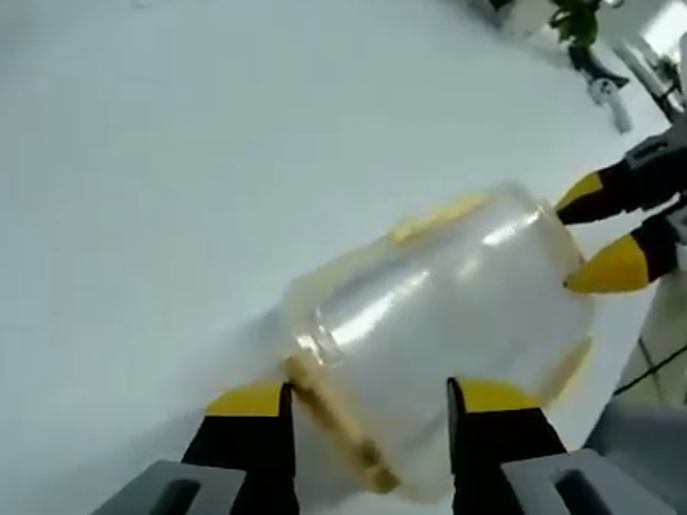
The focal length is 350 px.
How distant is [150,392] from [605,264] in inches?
9.62

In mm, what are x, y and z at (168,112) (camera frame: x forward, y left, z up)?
(215, 130, 101)

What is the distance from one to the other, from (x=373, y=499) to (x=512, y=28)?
677 mm

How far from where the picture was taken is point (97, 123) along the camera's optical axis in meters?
0.19

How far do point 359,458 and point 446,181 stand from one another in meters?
0.23

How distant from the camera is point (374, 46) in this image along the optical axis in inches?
12.72

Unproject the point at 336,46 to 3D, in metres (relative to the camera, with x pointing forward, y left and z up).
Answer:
(0.302, 0.010, 0.209)

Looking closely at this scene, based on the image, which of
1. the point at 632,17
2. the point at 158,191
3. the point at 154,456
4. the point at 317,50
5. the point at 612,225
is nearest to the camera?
the point at 154,456

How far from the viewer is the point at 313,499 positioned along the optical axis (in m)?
0.16

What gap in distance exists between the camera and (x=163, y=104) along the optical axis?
215 mm

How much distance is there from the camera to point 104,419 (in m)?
0.14

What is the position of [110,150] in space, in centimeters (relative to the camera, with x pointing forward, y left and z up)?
(19.0, 16.1, 6.7)

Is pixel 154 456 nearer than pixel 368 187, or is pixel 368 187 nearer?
pixel 154 456

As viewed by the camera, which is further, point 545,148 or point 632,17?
point 632,17

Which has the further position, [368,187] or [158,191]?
[368,187]

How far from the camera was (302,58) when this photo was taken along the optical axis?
0.28 metres

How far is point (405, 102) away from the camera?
0.978ft

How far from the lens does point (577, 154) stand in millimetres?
388

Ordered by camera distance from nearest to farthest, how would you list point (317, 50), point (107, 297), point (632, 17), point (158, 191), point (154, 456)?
point (154, 456) < point (107, 297) < point (158, 191) < point (317, 50) < point (632, 17)

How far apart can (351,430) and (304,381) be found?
0.02 m

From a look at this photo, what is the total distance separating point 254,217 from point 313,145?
0.245 ft

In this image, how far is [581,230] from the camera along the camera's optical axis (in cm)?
31.9

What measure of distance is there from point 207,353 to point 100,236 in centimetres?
9.4
